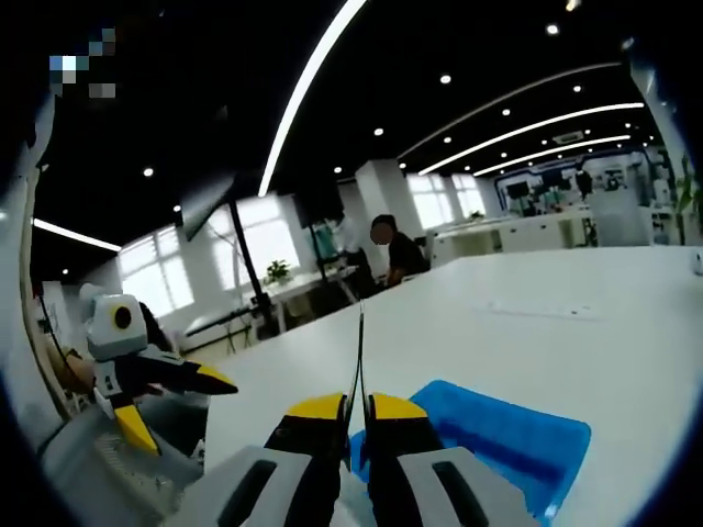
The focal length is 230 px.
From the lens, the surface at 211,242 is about 3.6 m away.
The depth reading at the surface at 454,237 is 2.9 m.
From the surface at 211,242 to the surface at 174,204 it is 1.0 m.
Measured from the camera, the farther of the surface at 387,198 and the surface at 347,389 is the surface at 387,198.
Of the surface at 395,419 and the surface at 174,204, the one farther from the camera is the surface at 174,204.
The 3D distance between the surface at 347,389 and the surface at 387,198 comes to 3.9 m.
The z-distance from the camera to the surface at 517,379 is 0.2 m.
